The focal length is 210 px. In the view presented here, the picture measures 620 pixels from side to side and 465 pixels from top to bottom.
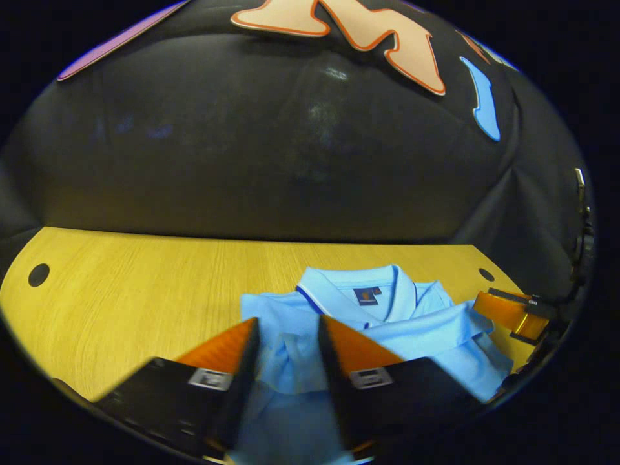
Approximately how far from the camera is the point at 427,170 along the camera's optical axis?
0.277 metres

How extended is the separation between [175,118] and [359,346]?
10.14 inches

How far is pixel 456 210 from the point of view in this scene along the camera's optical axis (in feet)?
1.140

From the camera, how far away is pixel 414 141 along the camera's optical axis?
239mm

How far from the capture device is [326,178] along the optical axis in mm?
238

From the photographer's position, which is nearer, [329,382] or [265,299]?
[329,382]

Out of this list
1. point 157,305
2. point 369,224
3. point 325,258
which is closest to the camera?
point 157,305

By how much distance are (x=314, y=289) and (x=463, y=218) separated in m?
0.403

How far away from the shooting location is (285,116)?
17.9 centimetres

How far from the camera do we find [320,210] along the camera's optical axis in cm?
26.4

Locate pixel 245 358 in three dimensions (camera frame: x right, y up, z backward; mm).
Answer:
(-30, -71, -80)

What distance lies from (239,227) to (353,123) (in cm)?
19.8

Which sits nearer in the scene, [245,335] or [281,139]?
[245,335]

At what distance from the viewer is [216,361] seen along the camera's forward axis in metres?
0.072

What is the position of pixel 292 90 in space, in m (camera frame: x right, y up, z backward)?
(-0.013, 0.163, -0.162)

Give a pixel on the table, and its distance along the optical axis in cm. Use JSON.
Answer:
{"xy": [134, 290], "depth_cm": 13.6}

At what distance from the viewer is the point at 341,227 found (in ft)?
0.958

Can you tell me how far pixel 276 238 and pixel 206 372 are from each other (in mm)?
223
